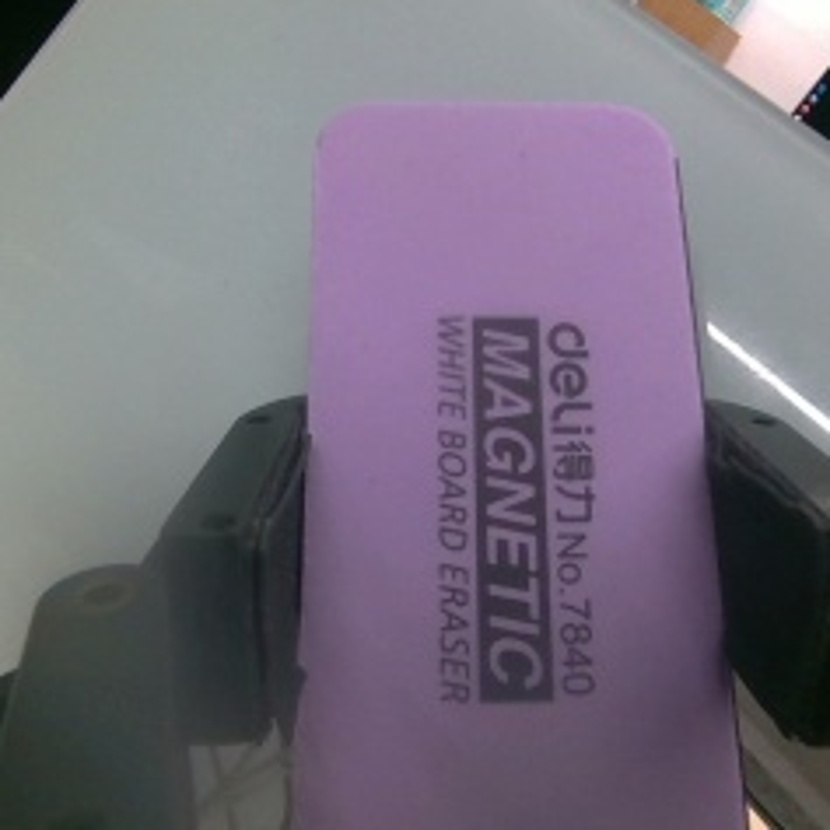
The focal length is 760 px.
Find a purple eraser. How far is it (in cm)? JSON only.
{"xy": [520, 698], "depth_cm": 8.6}
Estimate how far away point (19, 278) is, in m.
0.18
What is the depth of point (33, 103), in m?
0.19
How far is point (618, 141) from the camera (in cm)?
10.1
